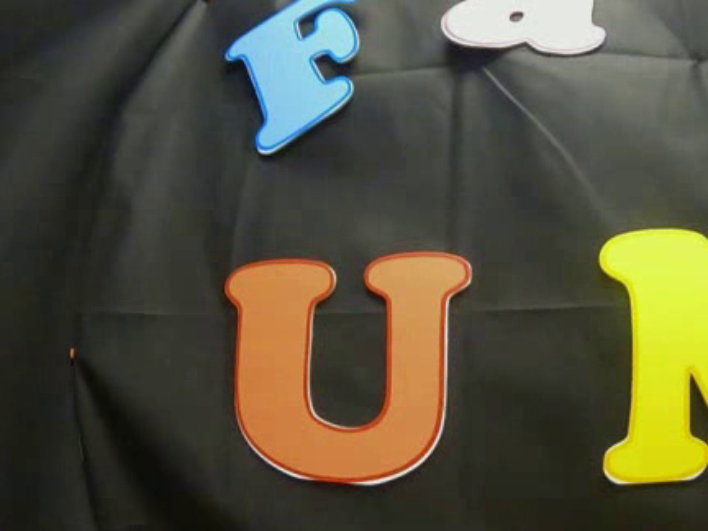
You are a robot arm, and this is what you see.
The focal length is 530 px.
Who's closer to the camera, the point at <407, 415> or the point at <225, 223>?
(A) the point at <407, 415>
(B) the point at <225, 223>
A
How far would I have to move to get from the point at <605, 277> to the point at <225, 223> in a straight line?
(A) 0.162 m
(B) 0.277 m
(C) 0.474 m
C
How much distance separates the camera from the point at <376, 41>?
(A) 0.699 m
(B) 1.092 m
A
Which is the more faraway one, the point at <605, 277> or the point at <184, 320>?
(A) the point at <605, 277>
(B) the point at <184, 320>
B
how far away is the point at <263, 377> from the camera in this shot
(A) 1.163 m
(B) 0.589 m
B
